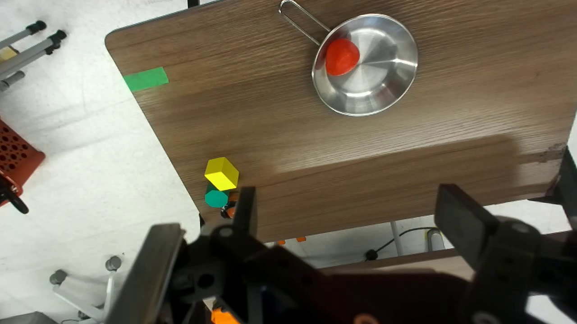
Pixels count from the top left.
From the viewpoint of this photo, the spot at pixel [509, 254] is 9.4 cm away.
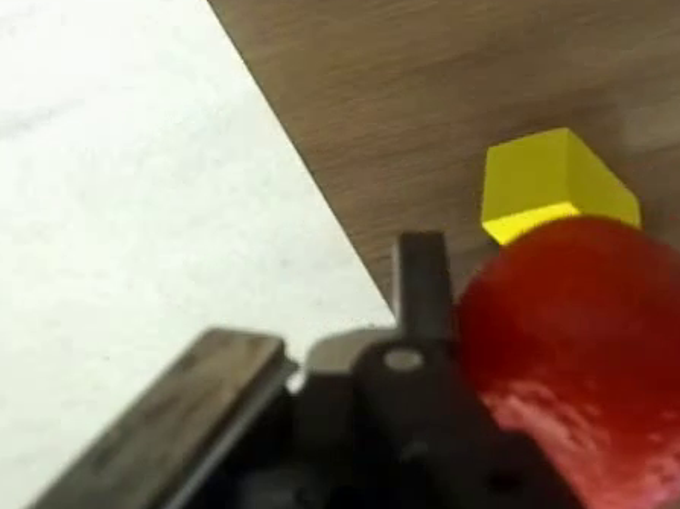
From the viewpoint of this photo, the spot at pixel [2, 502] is 178.8 cm away.
